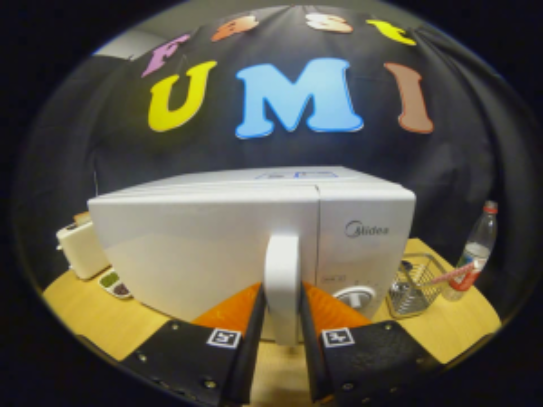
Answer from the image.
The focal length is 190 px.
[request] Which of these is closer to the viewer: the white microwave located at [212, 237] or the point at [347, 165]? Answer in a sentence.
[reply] Of the white microwave located at [212, 237] and the point at [347, 165], the camera is closer to the white microwave located at [212, 237].
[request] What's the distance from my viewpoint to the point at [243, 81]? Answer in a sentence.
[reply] The depth of the point at [243, 81] is 0.451m.
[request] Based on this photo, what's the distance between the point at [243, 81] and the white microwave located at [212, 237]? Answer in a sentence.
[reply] The real-world distance between the point at [243, 81] and the white microwave located at [212, 237] is approximately 0.569m.
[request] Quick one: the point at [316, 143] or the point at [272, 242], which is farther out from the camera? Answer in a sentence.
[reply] Looking at the point at [272, 242] and the point at [316, 143], the one further back is the point at [316, 143].
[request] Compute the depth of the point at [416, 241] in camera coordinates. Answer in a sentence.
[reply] Seen from the camera, the point at [416, 241] lies at a depth of 0.413m.
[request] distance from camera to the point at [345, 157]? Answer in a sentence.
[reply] Seen from the camera, the point at [345, 157] lies at a depth of 0.443m.
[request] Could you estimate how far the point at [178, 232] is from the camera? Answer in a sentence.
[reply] The point at [178, 232] lies at roughly 0.127m from the camera.
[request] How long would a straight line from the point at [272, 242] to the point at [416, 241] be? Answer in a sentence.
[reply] The 3D distance between the point at [272, 242] and the point at [416, 241] comes to 0.532m.
